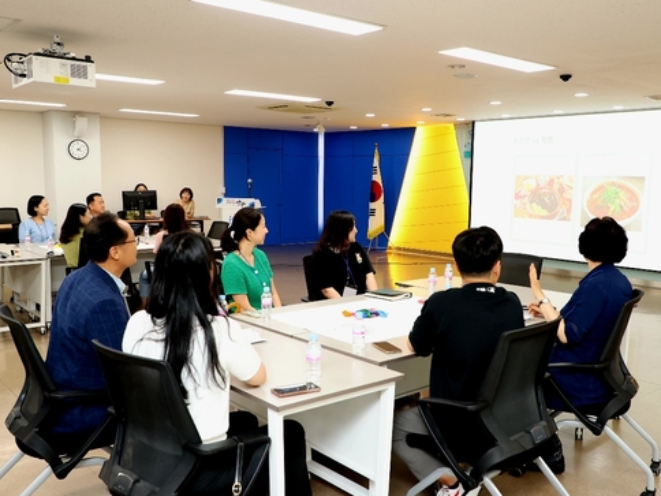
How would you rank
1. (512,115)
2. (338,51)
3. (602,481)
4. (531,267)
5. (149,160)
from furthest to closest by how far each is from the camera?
(149,160)
(512,115)
(338,51)
(531,267)
(602,481)

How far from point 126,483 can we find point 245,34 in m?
3.52

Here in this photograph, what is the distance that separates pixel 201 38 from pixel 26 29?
1216mm

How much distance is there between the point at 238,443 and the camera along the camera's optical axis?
6.69ft

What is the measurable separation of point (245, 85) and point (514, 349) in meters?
5.64

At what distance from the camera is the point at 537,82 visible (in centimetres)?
659

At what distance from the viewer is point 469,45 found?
4.82 metres

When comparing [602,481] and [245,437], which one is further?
[602,481]

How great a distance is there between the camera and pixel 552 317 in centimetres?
287

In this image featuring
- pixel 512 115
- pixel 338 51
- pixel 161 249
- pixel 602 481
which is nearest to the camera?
pixel 161 249

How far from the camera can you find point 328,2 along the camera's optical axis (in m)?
3.72

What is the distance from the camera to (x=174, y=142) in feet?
40.9

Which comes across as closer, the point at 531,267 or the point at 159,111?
the point at 531,267

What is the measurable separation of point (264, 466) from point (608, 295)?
68.2 inches

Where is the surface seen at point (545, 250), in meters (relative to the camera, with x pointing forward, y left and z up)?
(10.38, -3.64, -0.05)

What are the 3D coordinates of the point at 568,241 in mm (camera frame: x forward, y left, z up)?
(10055, -3915, 112)

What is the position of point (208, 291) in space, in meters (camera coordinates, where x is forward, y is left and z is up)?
(2.10, 0.41, -0.15)

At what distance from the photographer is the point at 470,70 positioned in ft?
19.4

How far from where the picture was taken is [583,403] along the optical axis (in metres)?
2.85

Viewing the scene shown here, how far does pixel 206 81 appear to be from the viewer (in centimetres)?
690

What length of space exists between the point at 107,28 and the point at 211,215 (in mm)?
8784

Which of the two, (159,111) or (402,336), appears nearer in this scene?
(402,336)

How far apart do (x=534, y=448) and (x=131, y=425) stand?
1495 millimetres
